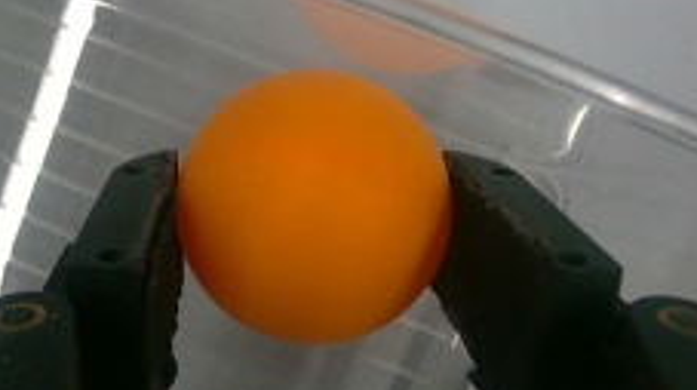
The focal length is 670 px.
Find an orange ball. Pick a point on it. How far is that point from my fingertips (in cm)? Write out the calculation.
Where the fingertips would meet: at (308, 207), depth ≈ 11.4 cm
Orange ball: at (311, 173), depth ≈ 7.7 cm
Ahead = object depth - fingertip depth = 7.7 - 11.4 = -3.7 cm
Right of the fingertips ≈ -0.3 cm
Down from the fingertips ≈ -0.6 cm
Straight-line distance = sqrt(ahead^2 + right^2 + down^2) = sqrt((-3.7)^2 + (-0.3)^2 + (-0.6)^2) = 3.8 cm
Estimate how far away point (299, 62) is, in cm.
14.4
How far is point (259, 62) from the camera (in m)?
0.145
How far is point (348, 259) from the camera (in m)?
0.075
